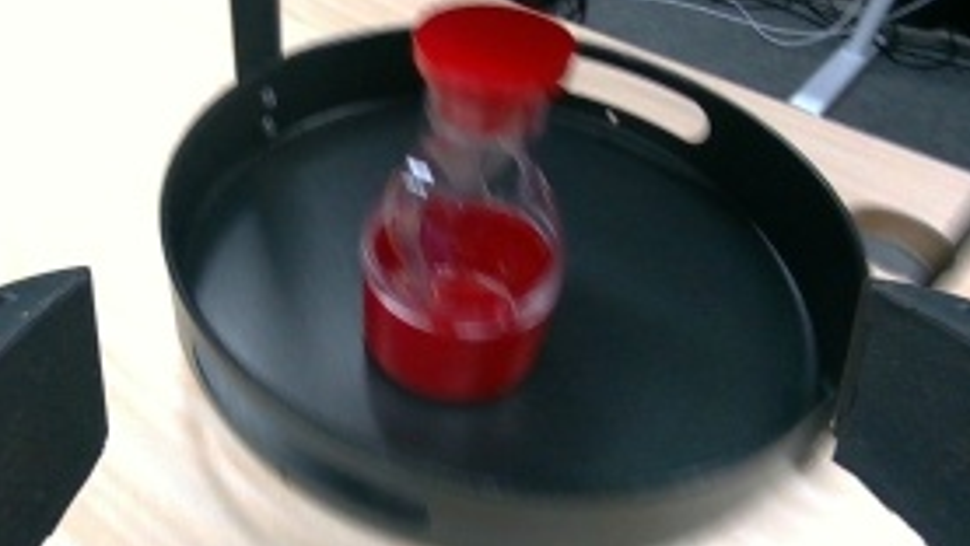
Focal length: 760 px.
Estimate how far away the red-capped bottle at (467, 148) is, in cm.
24.2
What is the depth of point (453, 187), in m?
0.21
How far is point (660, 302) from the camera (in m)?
0.29
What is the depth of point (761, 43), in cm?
181.5
